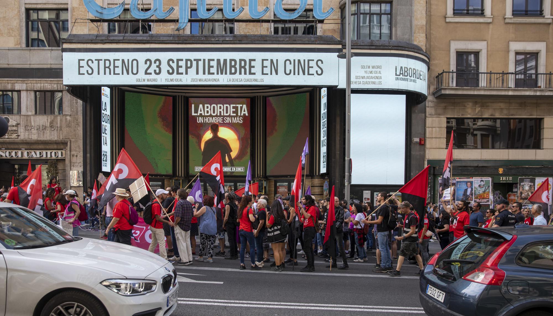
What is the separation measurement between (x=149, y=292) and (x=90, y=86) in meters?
19.1

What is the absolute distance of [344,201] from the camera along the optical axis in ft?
39.7

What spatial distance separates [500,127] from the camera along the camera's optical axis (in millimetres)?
22062

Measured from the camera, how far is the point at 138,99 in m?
22.6

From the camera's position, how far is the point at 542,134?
22.0 metres

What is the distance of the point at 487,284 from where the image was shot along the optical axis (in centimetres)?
455

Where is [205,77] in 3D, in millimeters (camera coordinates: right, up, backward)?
(-2984, 3373, -18500)

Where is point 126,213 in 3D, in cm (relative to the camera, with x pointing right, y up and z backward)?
(-304, -111, -890)

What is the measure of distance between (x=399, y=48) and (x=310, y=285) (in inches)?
555

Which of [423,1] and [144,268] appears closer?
[144,268]

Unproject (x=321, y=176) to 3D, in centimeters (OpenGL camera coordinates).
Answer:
(221, -91, -2139)

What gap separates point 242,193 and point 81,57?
8.84 m

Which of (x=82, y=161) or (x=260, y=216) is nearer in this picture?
(x=260, y=216)

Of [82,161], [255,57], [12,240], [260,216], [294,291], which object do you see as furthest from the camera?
[82,161]

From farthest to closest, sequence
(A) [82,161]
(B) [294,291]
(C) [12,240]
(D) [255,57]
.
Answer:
(A) [82,161] > (D) [255,57] > (B) [294,291] > (C) [12,240]

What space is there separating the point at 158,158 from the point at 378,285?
16534 millimetres

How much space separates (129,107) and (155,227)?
1435cm

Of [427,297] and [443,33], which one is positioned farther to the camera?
[443,33]

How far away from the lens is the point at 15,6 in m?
22.6

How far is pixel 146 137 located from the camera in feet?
74.3

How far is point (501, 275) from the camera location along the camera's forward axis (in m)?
4.56

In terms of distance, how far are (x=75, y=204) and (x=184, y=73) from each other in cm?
949

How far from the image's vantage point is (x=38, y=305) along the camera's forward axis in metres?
4.49
